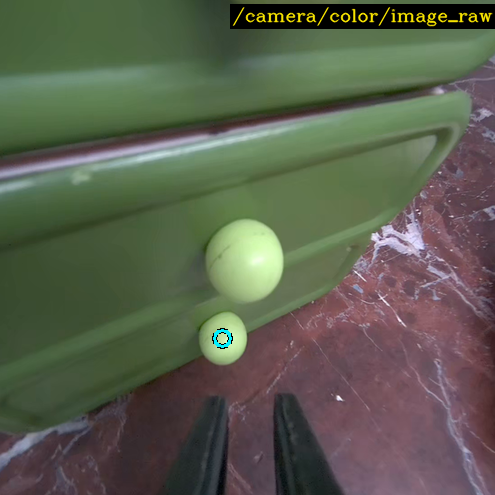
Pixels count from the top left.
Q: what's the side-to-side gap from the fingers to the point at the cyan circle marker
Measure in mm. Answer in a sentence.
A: The side offset from the fingertips to the point at the cyan circle marker works out to 13 mm left.
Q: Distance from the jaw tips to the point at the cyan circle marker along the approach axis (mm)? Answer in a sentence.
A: Along the gripper's pointing direction, the point at the cyan circle marker lies ahead of the fingertips by 44 mm.
